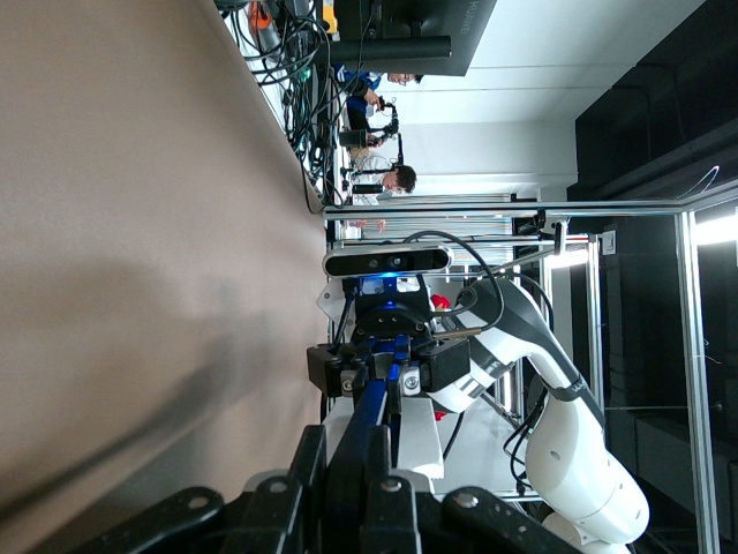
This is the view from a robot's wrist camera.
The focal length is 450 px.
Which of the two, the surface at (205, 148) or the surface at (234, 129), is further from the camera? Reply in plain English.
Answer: Of the two, the surface at (205, 148) and the surface at (234, 129), the farther is the surface at (234, 129).
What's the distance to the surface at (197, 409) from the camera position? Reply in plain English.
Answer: The camera sees the surface at (197, 409) at a depth of 41.9 cm.
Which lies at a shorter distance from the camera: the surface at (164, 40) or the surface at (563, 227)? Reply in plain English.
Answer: Comparing how far the surface at (164, 40) and the surface at (563, 227) are from the camera, the nearer is the surface at (164, 40).
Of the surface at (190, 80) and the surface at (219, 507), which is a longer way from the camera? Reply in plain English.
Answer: Ranking the surface at (190, 80) and the surface at (219, 507) by depth, the farther comes out as the surface at (190, 80).
